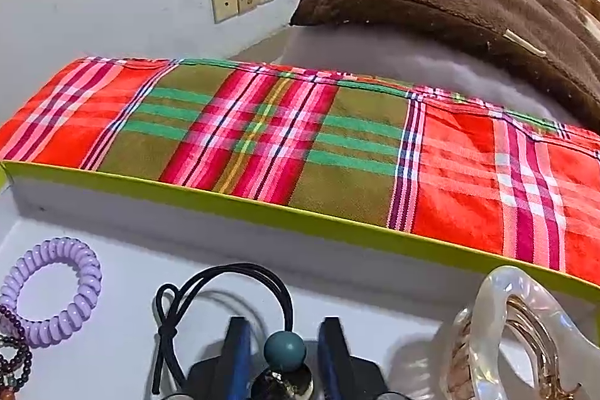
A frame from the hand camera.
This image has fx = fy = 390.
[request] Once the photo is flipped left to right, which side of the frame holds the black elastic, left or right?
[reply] right
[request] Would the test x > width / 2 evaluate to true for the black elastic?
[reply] no
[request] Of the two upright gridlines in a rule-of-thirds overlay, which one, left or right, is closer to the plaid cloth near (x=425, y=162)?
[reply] right
